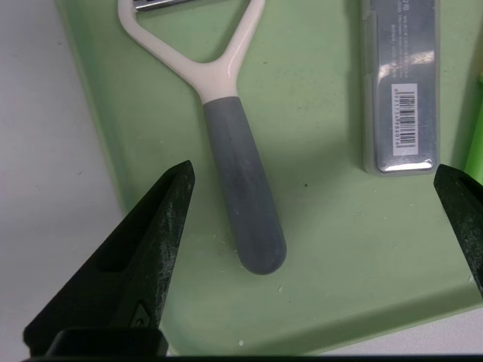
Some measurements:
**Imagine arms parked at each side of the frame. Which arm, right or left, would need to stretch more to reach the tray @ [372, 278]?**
left

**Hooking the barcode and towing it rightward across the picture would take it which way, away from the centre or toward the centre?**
away from the centre

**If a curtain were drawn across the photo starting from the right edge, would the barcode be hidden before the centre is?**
yes

